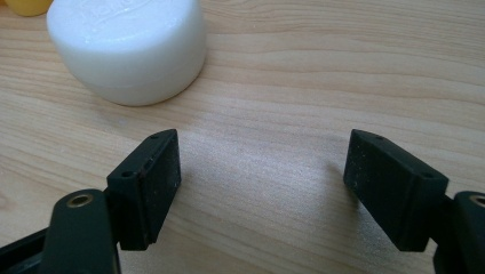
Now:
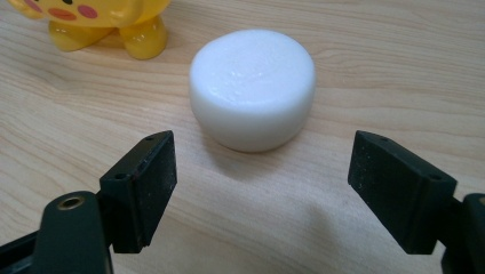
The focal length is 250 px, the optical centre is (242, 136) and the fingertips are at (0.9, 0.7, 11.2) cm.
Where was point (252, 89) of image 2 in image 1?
[114, 26]
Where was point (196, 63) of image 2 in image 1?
[54, 4]
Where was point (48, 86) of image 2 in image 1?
out of view
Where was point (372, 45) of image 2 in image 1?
out of view
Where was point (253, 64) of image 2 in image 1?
[119, 0]
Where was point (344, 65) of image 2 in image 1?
[257, 10]
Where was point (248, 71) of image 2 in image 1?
[113, 7]
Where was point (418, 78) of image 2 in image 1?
[333, 19]
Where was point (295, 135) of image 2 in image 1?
[190, 84]
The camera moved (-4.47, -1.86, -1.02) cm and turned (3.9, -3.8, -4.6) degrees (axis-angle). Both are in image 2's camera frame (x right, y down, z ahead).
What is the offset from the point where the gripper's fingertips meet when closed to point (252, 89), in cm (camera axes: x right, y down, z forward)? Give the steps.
Same point in image 1: (114, 26)
Lens distortion: small
Without the rotation = (114, 26) rotated by (-3.9, 3.8, 4.6) degrees = (145, 40)
Parallax in x = 145 − 252 = -107 px
Pixels from centre = 145 − 242 = -97 px
Depth = (focal length × move right − pixels from centre × move ahead) / parallax = (250 × (-4.47) − (-97) × (-1.02)) / (-107) = (-1117.5 − 98.94) / (-107) = -1216.44 / (-107) = 11.4 cm
Right of the camera = (x − centre x) × depth / focal length = (252 − 242) × 11.4 / 250 = 0.5 cm
Down from the camera = (y − centre y) × depth / focal length = (89 − 136) × 11.4 / 250 = -2.1 cm
Offset = (right, down, depth) − fingertips = (0.5, -2.1, 11.4) − (0.9, 0.7, 11.2) = (-0.4, -2.8, 0.2) cm
Between the fingers? no
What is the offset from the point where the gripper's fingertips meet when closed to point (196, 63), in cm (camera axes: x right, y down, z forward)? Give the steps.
Same point in image 1: (54, 4)
Lens distortion: small
Without the rotation = (54, 4) rotated by (-3.9, 3.8, 4.6) degrees = (94, 17)
Parallax in x = 94 − 196 = -102 px
Pixels from centre = 94 − 242 = -148 px
Depth = (focal length × move right − pixels from centre × move ahead) / parallax = (250 × (-4.47) − (-148) × (-1.02)) / (-102) = (-1117.5 − 150.96) / (-102) = -1268.46 / (-102) = 12.4 cm
Right of the camera = (x − centre x) × depth / focal length = (196 − 242) × 12.4 / 250 = -2.3 cm
Down from the camera = (y − centre y) × depth / focal length = (63 − 136) × 12.4 / 250 = -3.6 cm
Offset = (right, down, depth) − fingertips = (-2.3, -3.6, 12.4) − (0.9, 0.7, 11.2) = (-3.2, -4.3, 1.2) cm
Between the fingers? no
